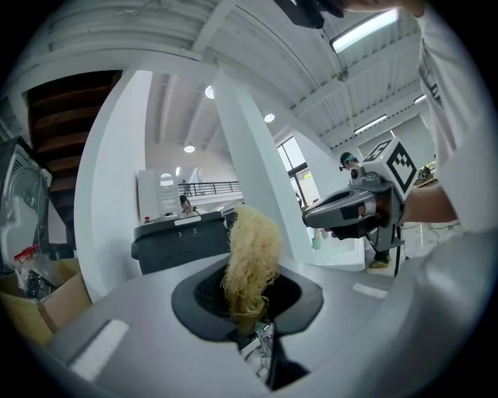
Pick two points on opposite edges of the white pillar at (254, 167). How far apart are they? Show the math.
True size ≈ 28.9 cm
Edges: (236, 174), (280, 158)
Apparent size = √((280 - 236)² + (174 - 158)²) = 47 px
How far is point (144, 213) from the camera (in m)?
1.192
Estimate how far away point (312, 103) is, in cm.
158.9
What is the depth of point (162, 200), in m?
1.378
